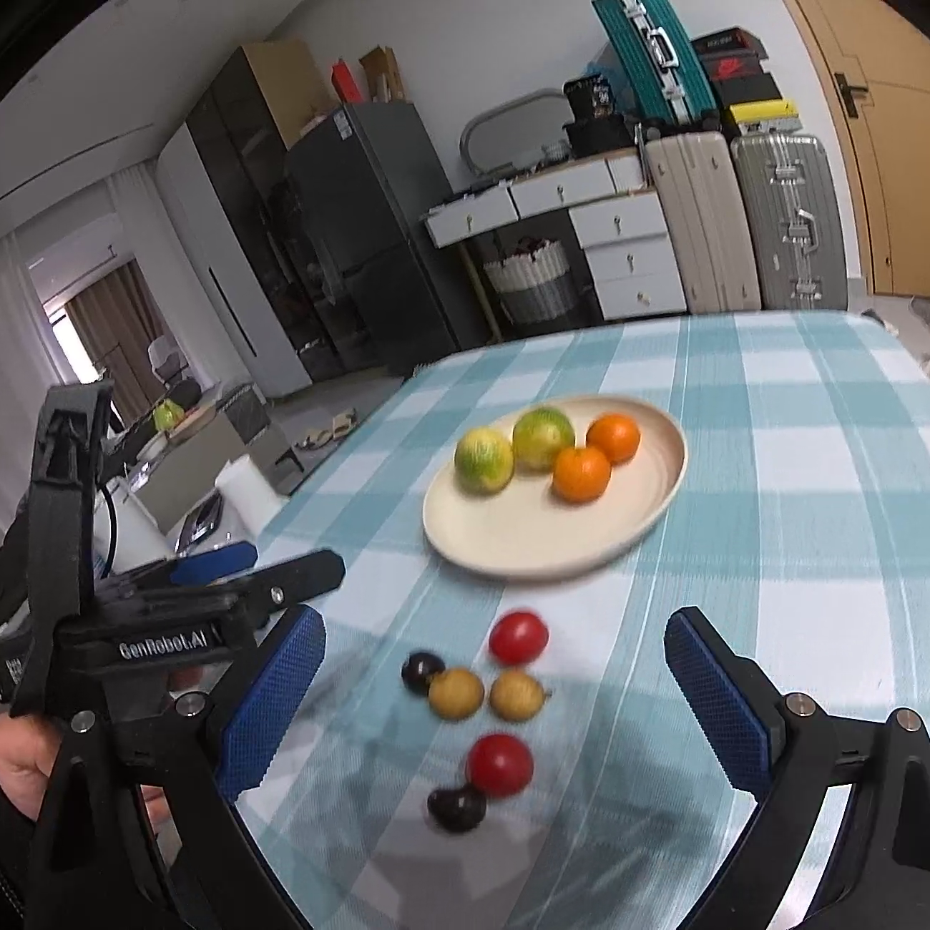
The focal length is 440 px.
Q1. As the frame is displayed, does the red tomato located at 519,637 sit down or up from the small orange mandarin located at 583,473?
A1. down

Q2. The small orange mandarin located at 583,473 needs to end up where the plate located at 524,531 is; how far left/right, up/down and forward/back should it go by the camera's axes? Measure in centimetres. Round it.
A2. 4 left, then 4 down, then 2 forward

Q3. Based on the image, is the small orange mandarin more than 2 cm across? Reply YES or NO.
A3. YES

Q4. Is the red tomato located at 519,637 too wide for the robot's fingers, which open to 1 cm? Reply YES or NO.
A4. YES

